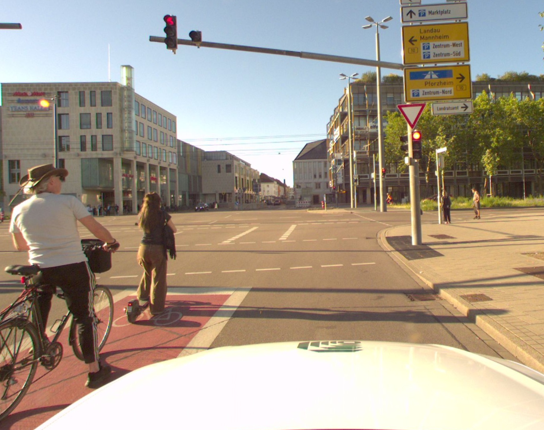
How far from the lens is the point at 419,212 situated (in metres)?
26.2

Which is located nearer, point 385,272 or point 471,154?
point 385,272

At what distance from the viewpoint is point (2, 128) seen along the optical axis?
2596 inches

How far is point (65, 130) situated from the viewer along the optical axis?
215 feet

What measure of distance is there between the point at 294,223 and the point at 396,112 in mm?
11429

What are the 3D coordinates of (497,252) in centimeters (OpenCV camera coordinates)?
(525, 87, 839)

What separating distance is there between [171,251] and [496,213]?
23.7m

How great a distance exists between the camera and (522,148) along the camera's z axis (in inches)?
2479

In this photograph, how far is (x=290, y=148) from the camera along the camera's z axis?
34.3m

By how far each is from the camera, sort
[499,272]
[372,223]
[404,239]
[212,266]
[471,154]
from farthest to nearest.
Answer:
[471,154] → [372,223] → [404,239] → [212,266] → [499,272]

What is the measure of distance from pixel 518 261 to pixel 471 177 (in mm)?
63558

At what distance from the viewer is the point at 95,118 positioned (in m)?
65.2

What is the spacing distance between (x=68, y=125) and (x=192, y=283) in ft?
220

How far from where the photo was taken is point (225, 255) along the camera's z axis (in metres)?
10.5

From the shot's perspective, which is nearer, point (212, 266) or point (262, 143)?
point (212, 266)

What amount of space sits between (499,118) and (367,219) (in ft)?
143

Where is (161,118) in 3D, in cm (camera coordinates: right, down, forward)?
(-2208, -1968, 8273)

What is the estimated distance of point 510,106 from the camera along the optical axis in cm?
5049

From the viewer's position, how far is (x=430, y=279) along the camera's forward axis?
6391 mm

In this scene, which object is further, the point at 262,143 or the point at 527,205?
the point at 262,143

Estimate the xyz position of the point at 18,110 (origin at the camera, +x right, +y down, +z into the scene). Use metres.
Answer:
(-38.77, -16.16, 65.56)

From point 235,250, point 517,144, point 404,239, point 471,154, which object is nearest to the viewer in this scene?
point 235,250

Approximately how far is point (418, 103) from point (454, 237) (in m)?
4.45
